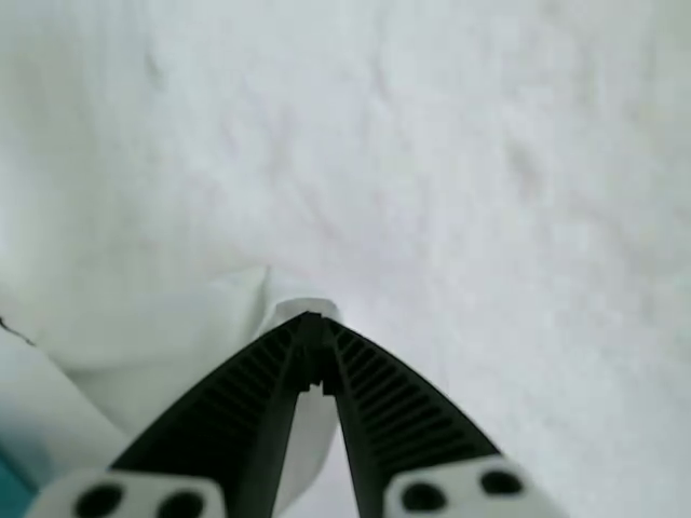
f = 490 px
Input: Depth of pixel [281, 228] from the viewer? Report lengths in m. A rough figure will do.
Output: Looks like 0.13 m.
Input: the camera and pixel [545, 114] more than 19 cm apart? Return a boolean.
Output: False
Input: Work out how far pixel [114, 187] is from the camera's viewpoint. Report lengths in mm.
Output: Roughly 139 mm.
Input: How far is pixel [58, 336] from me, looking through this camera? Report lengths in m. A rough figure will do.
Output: It's about 0.14 m away.
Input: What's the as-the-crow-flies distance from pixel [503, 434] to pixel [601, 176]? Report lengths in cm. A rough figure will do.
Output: approx 7 cm
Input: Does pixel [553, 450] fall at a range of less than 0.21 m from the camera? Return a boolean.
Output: True
